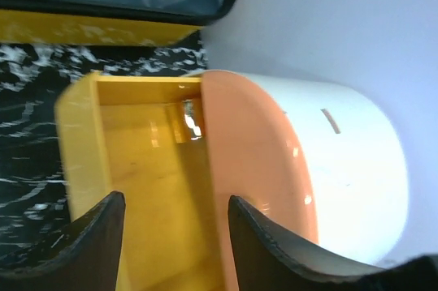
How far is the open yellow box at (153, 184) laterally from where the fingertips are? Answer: left by 0.024 m
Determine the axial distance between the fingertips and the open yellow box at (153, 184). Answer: 0.104 m
